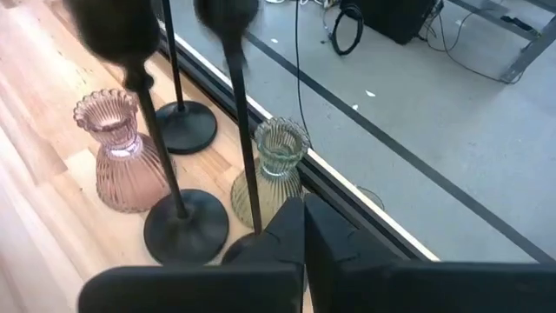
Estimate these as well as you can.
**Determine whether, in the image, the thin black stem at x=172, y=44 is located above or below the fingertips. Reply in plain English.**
The thin black stem at x=172, y=44 appears above the fingertips in the image.

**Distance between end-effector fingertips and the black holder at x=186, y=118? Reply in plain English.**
The gap between the jaw tips and the black holder at x=186, y=118 is about 22.2 cm.

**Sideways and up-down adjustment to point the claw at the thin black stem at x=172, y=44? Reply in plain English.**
Aiming the tool tip at the thin black stem at x=172, y=44 without moving forward requires 9.0 cm left and 6.2 cm up.

